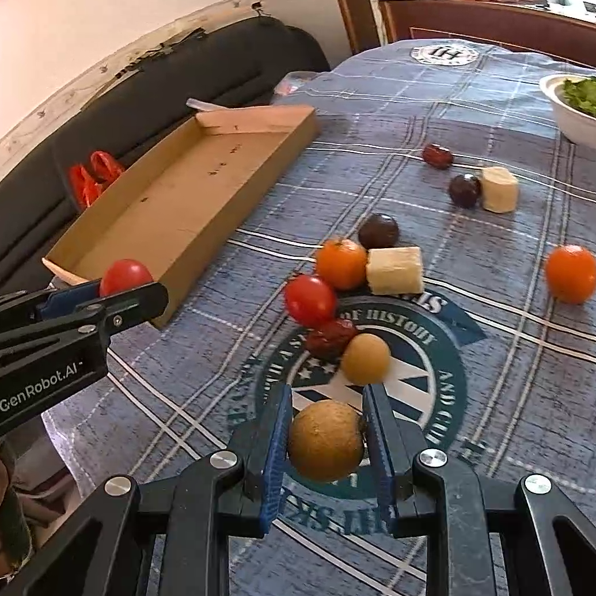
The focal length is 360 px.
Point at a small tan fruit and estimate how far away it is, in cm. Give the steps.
Location: (364, 363)
Edges: (354, 384), (377, 336)
Apparent size = √((377 - 354)² + (384 - 336)²) = 53 px
Physical size ≈ 2.8 cm
Depth = focal length · physical size / apparent size = 360 · 2.8 / 53 = 19.0 cm
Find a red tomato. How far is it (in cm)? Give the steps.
Location: (310, 298)
Edges: (310, 275), (310, 327)
Apparent size = 327 - 275 = 52 px
Physical size ≈ 3.1 cm
Depth = focal length · physical size / apparent size = 360 · 3.1 / 52 = 21.5 cm
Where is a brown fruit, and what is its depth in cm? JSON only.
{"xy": [326, 433], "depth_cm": 10.4}
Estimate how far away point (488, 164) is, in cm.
28.5
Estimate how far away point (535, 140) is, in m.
0.28
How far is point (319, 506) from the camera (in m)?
0.15
